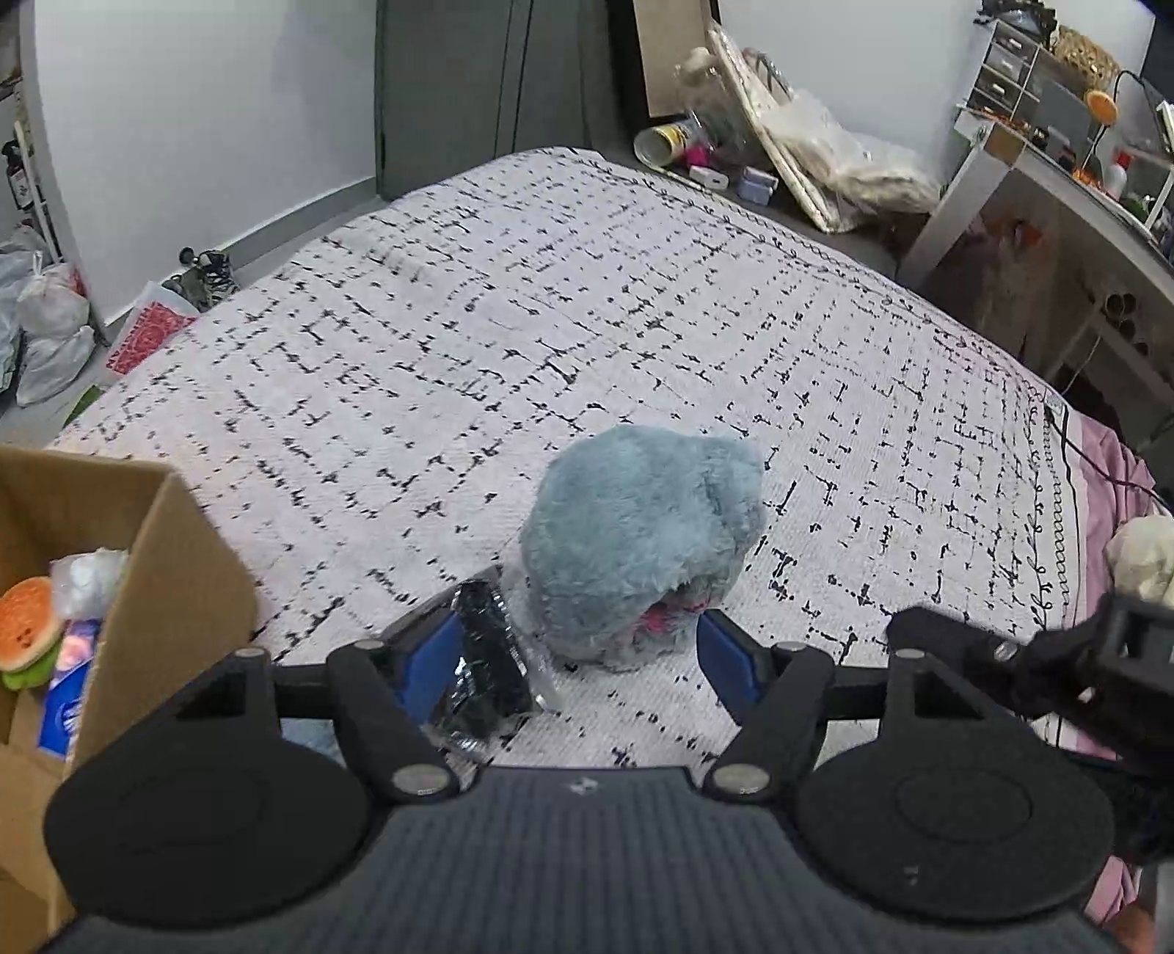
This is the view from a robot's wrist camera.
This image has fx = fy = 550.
* **distance camera to the fluffy blue-grey plush toy (cm):** 17.5
* **the desk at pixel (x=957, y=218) or the cardboard box farther away:** desk
* **the patterned bedspread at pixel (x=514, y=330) camera distance (cm):** 33.7
* **the fluffy blue-grey plush toy breadth (cm):** 8.0
